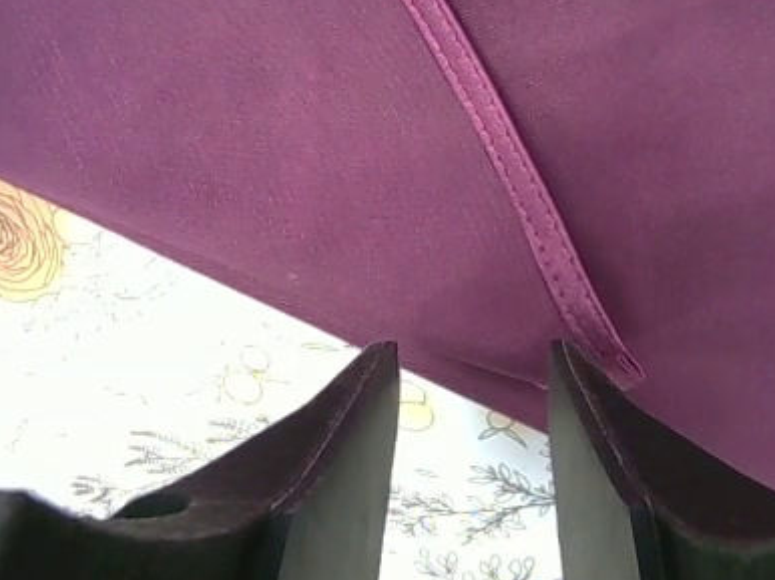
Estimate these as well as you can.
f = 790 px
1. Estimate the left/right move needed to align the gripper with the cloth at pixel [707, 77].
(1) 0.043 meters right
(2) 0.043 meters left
1
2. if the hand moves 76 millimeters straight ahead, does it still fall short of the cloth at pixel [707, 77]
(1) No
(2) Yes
1
